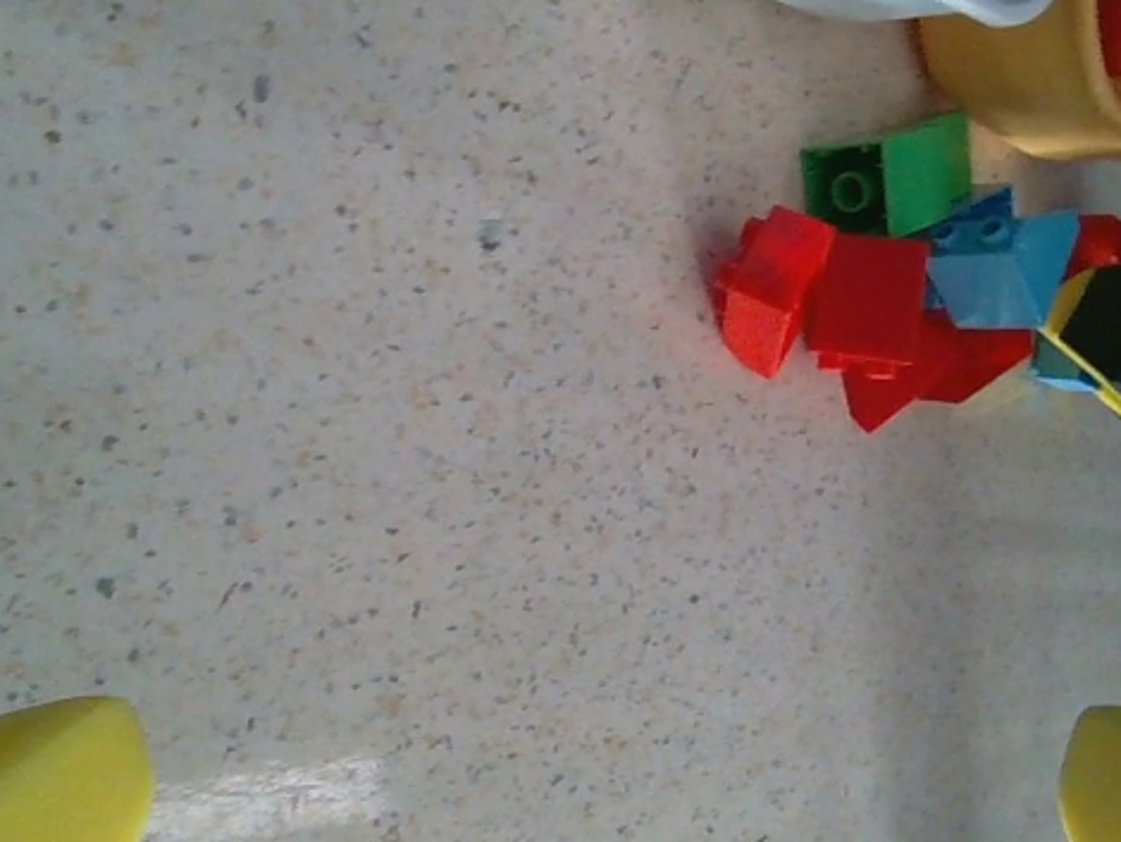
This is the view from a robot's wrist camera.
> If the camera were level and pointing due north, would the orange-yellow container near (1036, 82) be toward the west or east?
east
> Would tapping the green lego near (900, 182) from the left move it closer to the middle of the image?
no
